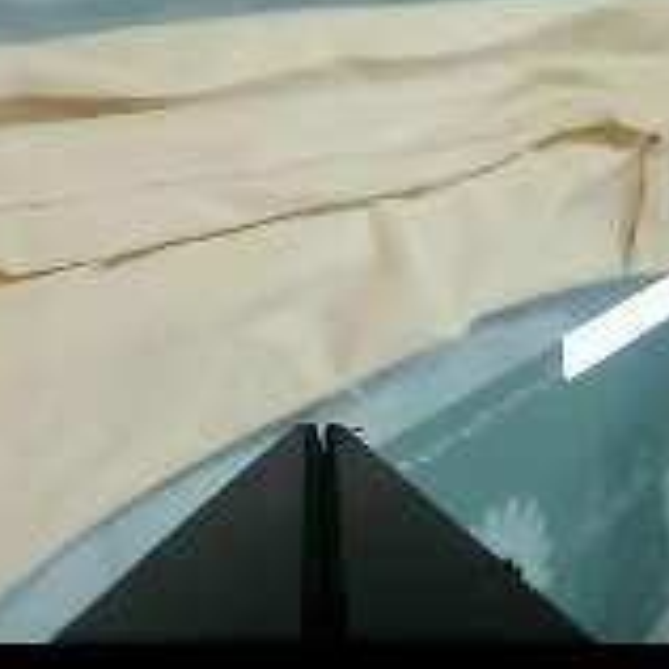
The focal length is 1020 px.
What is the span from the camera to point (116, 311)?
329mm

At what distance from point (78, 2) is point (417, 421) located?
0.792 feet

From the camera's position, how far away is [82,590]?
0.338m

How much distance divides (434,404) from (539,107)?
0.147 m

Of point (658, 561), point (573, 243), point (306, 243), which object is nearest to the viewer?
point (306, 243)

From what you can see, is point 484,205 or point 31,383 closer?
point 31,383

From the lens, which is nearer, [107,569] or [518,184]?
[107,569]

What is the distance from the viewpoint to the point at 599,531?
62.5 centimetres

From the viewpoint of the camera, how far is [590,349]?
0.577m

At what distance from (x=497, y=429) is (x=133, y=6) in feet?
0.950

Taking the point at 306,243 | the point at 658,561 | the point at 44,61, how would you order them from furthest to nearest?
1. the point at 658,561
2. the point at 306,243
3. the point at 44,61

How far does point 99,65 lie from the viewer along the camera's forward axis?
30.7 centimetres

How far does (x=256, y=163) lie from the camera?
1.178ft

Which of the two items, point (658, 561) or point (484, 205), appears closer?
point (484, 205)

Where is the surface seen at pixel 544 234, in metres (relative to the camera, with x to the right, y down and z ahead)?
(0.103, -0.049, 0.498)

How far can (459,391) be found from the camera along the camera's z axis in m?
0.483

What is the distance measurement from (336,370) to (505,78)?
0.155 meters

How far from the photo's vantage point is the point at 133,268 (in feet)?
1.084

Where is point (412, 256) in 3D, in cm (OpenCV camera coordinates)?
(3.3, -3.3, 43.0)

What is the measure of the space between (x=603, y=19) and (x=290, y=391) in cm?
26.0

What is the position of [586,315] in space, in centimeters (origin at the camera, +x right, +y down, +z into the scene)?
(14.0, -1.1, 56.5)

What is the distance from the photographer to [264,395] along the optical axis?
386 millimetres

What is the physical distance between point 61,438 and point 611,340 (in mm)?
371
